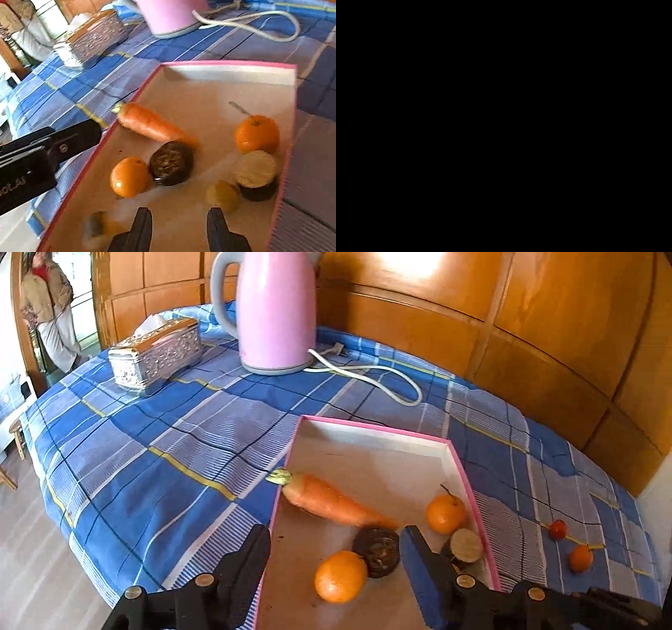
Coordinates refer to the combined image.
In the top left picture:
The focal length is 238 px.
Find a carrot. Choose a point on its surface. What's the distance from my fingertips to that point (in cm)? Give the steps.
Where the fingertips would meet: at (181, 216), depth ≈ 12.9 cm
Carrot: at (151, 123), depth ≈ 24.9 cm
Forward = object depth − fingertip depth = 24.9 − 12.9 = 12.0 cm
Right of the fingertips ≈ -3.1 cm
Down from the fingertips ≈ -6.6 cm
Distance = √(forward² + right² + down²) = √(12.0² + (-3.1)² + (-6.6)²) = 14.0 cm
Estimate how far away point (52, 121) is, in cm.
42.2
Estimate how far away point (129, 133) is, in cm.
28.8
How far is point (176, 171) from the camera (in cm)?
21.1
